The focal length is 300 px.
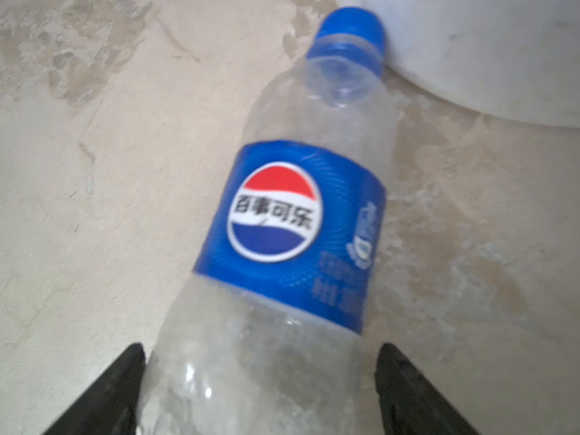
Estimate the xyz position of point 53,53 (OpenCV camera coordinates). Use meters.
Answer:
(-0.156, -0.101, 0.181)

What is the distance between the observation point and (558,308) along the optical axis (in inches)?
4.85

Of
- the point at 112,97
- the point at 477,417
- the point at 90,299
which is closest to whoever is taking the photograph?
the point at 477,417

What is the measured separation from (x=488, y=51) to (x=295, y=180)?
0.267ft

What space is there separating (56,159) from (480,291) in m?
0.220

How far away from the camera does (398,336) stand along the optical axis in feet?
0.418

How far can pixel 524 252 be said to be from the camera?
0.128m

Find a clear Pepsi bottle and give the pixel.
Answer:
(282, 219)

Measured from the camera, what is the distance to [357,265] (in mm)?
87

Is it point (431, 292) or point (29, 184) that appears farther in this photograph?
point (29, 184)

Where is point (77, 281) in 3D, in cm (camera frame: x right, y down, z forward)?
(-10.9, 3.0, 14.9)

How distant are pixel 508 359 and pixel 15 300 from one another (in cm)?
22.6

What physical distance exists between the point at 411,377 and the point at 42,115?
227mm

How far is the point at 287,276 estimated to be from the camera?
7.8 centimetres

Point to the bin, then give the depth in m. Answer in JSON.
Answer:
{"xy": [536, 21], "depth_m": 0.090}

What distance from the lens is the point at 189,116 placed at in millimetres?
158

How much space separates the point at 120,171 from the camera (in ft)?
0.516

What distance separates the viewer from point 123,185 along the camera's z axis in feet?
0.510

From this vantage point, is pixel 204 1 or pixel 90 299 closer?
pixel 90 299
